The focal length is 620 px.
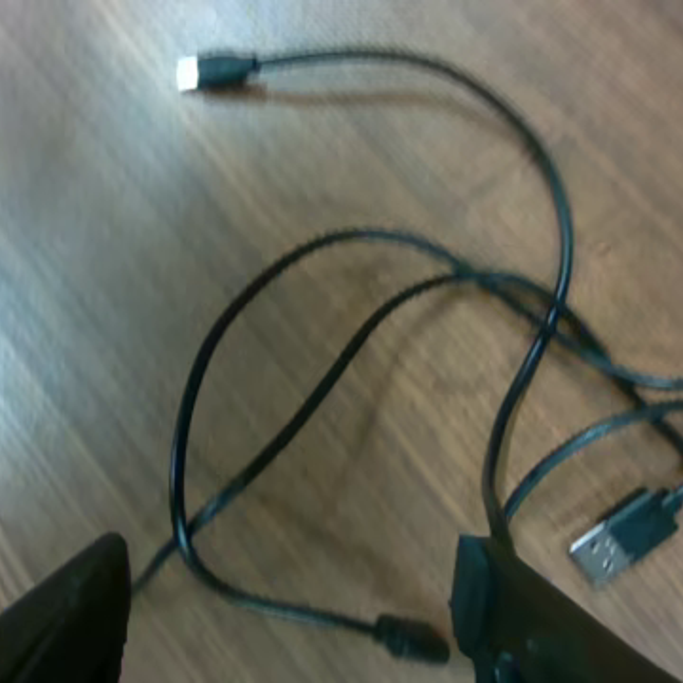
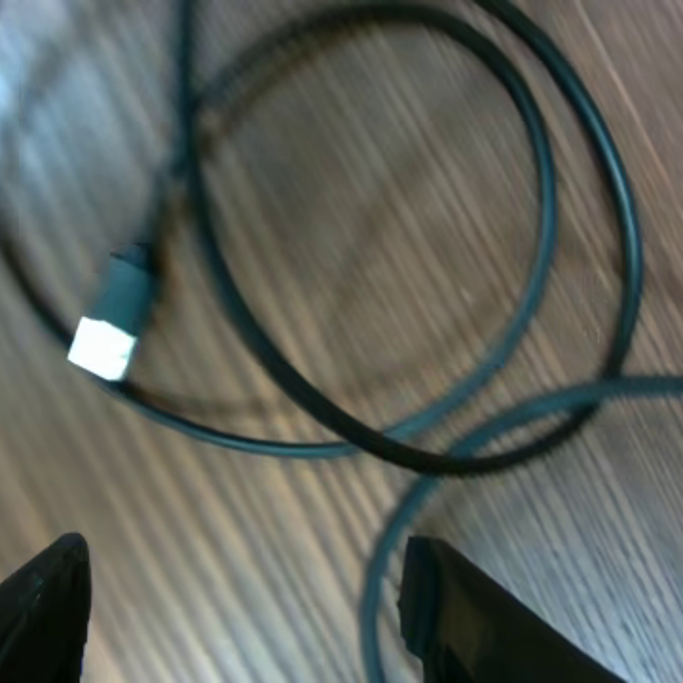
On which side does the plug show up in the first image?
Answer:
Right.
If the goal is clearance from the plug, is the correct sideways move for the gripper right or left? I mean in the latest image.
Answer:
Right.
